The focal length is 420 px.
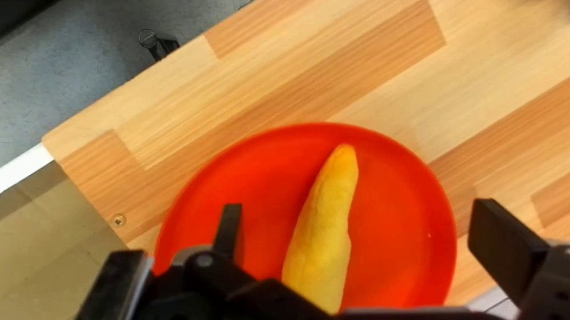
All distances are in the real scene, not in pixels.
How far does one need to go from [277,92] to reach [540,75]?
16.3cm

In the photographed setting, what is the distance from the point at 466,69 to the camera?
0.823 feet

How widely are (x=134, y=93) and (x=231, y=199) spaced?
0.08 metres

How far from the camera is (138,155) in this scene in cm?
23.6

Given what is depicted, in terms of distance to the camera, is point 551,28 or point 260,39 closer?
point 260,39

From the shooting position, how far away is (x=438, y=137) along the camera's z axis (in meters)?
0.26

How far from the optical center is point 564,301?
0.08 metres

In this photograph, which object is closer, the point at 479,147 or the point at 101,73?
the point at 479,147

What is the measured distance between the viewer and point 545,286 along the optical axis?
0.09 meters

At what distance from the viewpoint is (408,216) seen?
0.879ft

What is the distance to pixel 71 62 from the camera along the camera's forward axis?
0.76m

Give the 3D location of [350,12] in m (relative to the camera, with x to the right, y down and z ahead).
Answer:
(0.036, -0.082, 0.232)

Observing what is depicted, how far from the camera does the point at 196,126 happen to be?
0.24m

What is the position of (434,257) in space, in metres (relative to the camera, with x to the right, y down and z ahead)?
(0.096, 0.063, 0.267)

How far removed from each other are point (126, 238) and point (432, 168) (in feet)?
0.63

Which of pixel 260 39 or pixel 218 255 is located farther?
pixel 260 39

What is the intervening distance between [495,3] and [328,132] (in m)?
0.12
